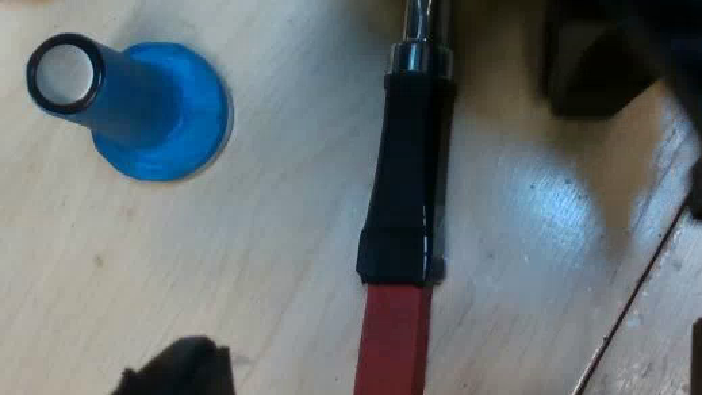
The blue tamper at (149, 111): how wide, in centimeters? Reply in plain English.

Measured across, the blue tamper at (149, 111) comes to 4.6 centimeters.

